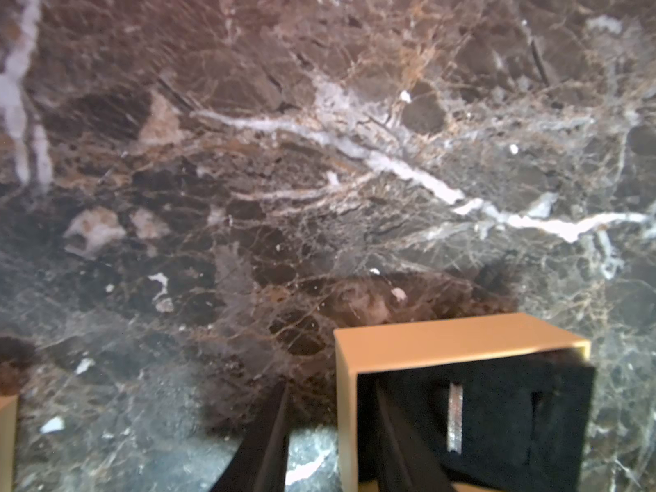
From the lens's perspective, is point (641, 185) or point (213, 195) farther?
point (641, 185)

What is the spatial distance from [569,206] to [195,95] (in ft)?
0.47

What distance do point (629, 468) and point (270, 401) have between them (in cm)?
17.4

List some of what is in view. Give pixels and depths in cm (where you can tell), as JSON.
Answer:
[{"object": "lift-off lid box", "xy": [452, 340], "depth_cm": 9.0}, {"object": "rings", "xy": [454, 417]}]

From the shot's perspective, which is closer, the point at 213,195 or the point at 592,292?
the point at 213,195

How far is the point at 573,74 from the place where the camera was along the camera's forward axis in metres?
0.10

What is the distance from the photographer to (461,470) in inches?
3.61

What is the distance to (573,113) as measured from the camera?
10.6 centimetres

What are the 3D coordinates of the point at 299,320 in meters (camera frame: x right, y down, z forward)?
(-0.010, 0.024, 0.097)

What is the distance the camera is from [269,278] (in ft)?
0.31

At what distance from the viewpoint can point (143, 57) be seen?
8.0cm

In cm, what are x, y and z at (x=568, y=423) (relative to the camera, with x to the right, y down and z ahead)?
(7.1, 4.9, 8.3)

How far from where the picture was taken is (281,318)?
9.6 cm

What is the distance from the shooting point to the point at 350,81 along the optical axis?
0.09 metres

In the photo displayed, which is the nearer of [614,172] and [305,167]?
[305,167]

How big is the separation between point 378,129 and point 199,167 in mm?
60

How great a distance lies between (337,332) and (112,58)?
0.10 meters

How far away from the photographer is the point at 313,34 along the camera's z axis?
3.43 inches
